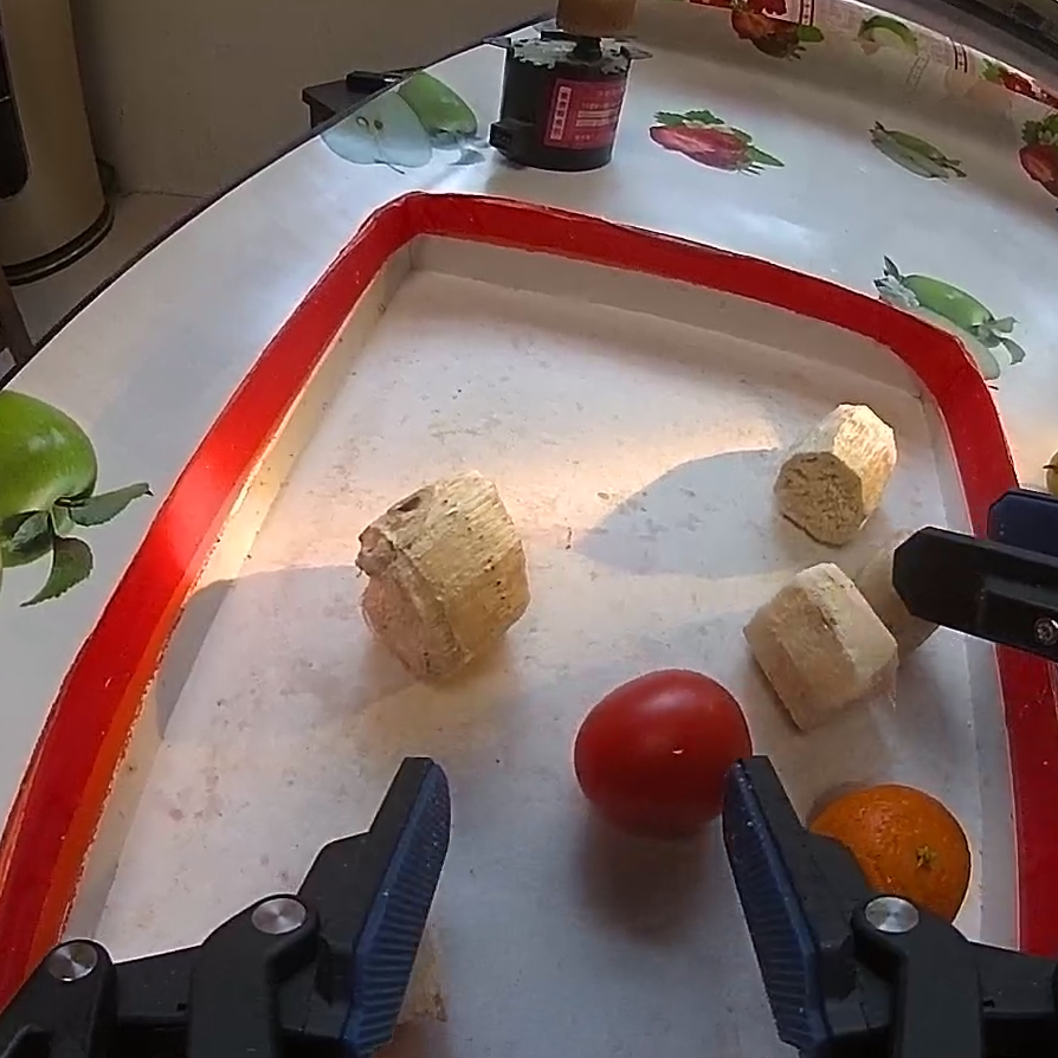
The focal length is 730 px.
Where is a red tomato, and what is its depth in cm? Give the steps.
Location: (656, 748)
Edge pixels: (620, 825), (700, 675)
Size in pixels = √((700 − 620)² + (825 − 675)²) = 170 px
True size ≈ 3.2 cm
Depth = focal length × true size ÷ size in pixels = 730 × 3.2 ÷ 170 = 13.7 cm
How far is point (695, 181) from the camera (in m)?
0.316
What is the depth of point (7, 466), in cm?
15.2
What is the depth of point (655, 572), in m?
0.181
